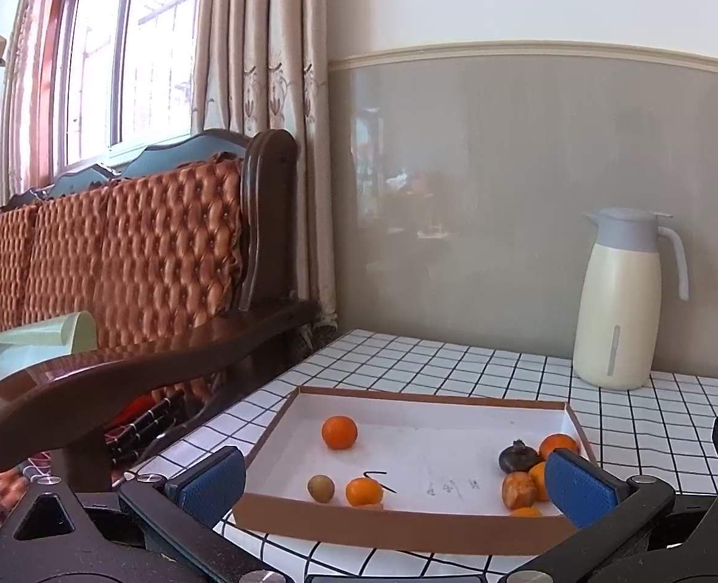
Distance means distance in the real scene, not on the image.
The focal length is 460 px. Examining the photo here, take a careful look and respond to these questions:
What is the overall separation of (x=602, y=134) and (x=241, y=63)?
2.389ft

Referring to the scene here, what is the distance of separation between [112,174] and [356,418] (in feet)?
3.266

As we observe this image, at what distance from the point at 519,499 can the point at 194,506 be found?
0.348 meters

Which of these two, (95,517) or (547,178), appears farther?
(547,178)

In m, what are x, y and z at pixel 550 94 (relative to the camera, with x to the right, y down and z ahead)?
(0.323, -0.355, 0.696)

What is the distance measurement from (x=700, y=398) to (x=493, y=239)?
0.454 metres

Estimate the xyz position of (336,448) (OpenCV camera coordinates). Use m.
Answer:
(-0.026, 0.174, 0.487)

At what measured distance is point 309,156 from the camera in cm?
87.6

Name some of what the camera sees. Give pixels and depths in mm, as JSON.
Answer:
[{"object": "small tan round fruit", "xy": [320, 488], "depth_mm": 393}, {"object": "dark wrinkled fruit", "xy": [517, 457], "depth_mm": 418}, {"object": "cream thermos jug", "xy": [619, 298], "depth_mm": 583}, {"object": "brownish chunk", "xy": [518, 490], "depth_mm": 365}, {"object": "shallow brown-edged tray", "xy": [397, 522], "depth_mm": 324}, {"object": "black grid", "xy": [670, 407], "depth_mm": 536}]

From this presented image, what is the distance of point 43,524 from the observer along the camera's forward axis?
0.230 ft

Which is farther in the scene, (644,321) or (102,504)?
(644,321)

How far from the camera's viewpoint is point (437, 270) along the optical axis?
0.855 m

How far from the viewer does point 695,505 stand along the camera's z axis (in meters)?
0.070

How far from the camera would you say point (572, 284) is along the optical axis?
2.425ft

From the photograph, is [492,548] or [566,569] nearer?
[566,569]

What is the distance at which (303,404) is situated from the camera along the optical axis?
54.6 centimetres

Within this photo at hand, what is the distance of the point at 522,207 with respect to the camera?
75.9 cm

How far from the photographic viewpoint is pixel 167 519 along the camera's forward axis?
0.242 ft
